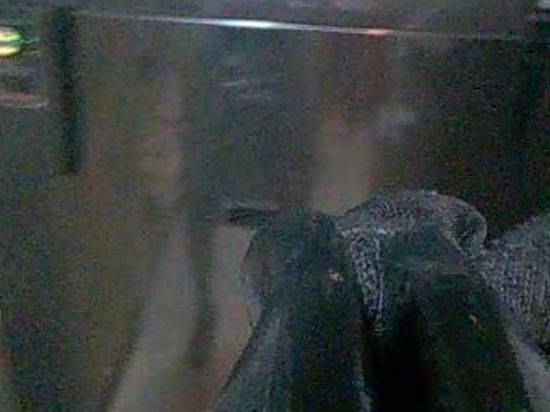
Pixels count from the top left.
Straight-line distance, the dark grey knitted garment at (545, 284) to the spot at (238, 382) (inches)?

2 inches

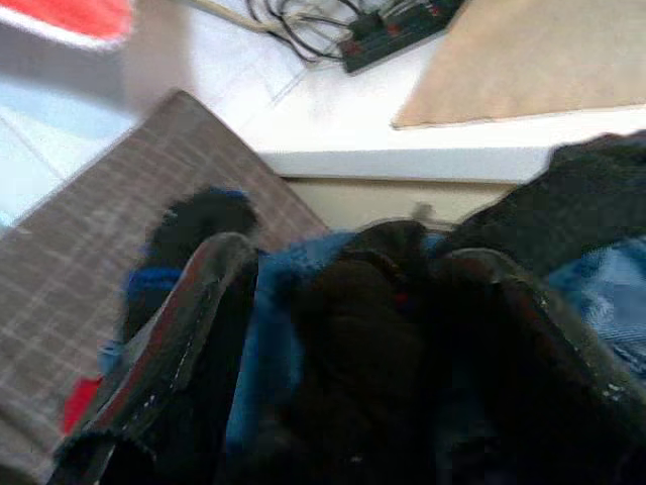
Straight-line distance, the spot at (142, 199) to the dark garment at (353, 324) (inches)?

14 inches

